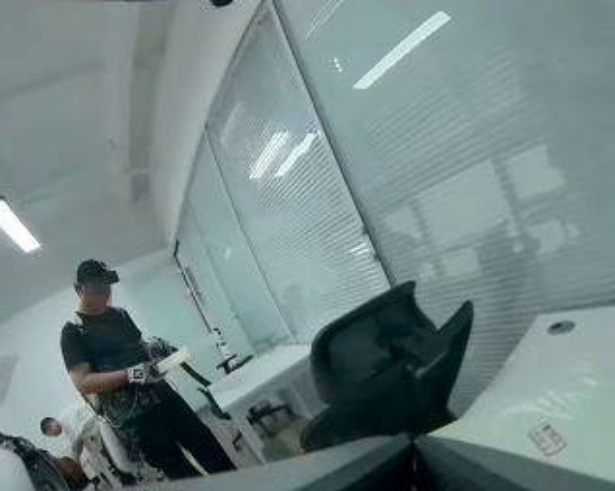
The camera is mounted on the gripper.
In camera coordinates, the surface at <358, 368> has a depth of 55.3 cm.
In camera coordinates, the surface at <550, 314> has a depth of 54.6 cm.
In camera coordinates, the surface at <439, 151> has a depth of 74.4 cm.
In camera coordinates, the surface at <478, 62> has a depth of 58.7 cm.
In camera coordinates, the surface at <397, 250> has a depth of 97.1 cm.
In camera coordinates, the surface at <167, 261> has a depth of 454.9 cm.
